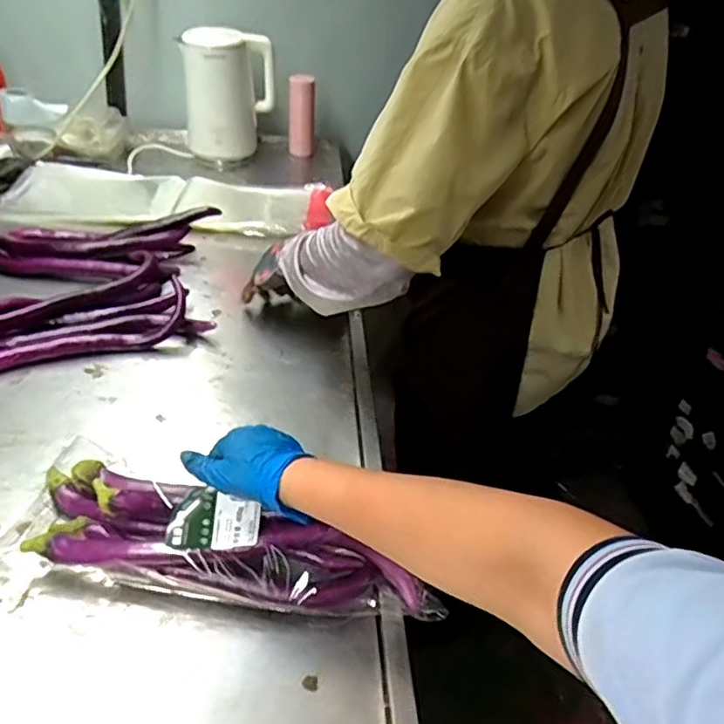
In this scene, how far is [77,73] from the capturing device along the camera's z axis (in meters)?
1.417

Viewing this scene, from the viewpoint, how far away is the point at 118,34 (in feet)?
4.527

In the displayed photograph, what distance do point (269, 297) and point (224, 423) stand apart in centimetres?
27.3

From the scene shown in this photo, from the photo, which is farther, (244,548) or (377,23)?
(377,23)

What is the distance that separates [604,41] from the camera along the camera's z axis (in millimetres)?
600

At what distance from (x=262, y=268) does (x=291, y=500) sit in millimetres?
484

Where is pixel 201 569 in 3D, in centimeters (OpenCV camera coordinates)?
(-14.3, 18.4, 55.4)

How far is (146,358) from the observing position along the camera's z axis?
853mm

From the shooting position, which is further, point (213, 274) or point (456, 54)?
point (213, 274)

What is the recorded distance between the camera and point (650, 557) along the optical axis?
0.302 meters

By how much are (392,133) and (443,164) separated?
0.059 m

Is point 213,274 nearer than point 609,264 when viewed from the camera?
No

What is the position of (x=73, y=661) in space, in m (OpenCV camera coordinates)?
(-0.239, 0.248, 0.518)

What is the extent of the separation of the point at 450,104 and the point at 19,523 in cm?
58.7

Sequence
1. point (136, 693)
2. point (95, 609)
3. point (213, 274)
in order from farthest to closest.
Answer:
point (213, 274)
point (95, 609)
point (136, 693)

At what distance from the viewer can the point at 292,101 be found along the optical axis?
4.764ft

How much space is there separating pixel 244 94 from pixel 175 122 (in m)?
0.261

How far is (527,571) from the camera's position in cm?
35.5

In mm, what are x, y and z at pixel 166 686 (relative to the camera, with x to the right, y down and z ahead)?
(-158, 262, 505)

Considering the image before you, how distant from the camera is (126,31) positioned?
1384 mm

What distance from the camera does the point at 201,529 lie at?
21.82 inches

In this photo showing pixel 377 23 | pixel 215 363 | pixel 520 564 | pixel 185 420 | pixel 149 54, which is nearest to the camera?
pixel 520 564

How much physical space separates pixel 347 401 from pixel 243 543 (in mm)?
288
